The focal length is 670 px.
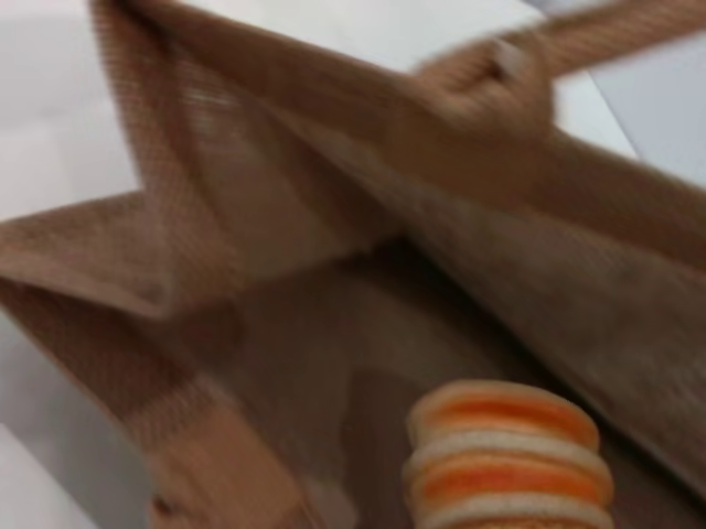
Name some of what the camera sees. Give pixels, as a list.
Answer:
- bread [507, 462]

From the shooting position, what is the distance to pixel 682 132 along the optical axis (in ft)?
1.56

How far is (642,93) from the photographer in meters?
0.49

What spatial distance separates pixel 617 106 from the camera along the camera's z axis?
49.0cm

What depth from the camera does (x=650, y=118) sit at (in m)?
0.48

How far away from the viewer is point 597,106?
0.49 m
